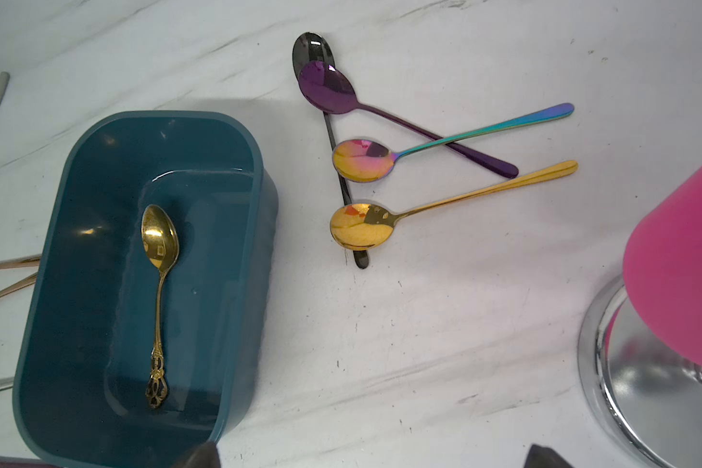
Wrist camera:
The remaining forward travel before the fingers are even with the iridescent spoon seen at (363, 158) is 227 millimeters.
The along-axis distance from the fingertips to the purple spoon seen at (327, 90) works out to 268 millimeters.
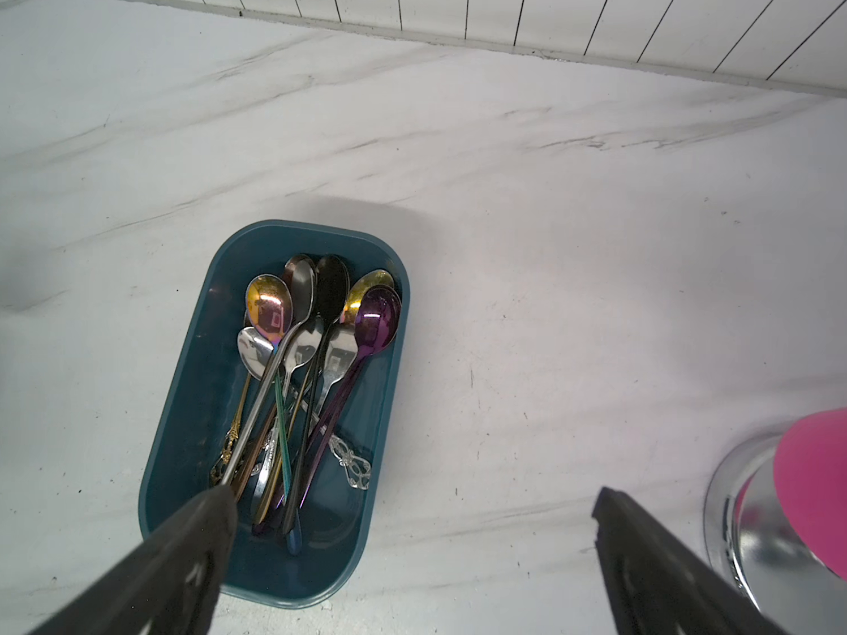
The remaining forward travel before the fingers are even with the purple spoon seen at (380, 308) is 211 millimeters.
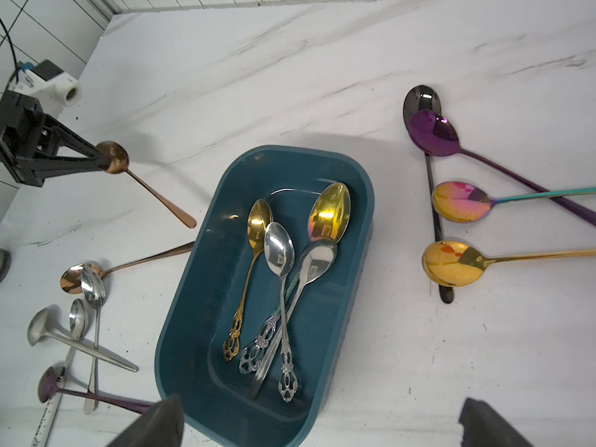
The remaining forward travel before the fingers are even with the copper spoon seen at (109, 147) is 333 millimeters.
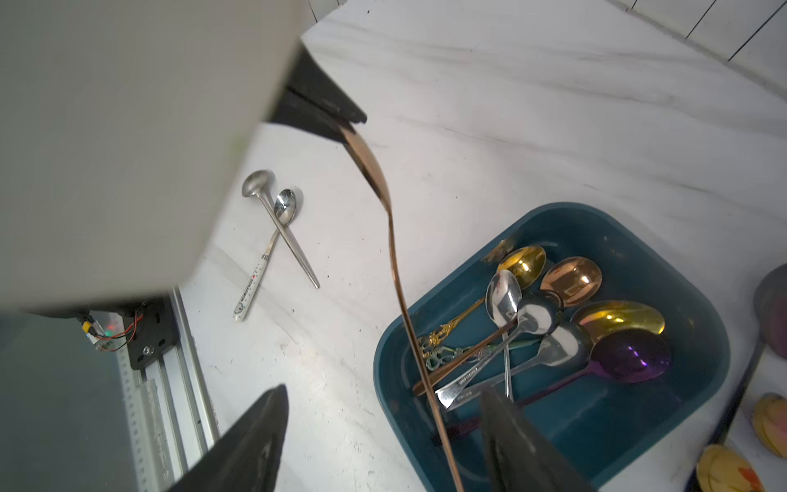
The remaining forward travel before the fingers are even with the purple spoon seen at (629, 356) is 102 millimeters.
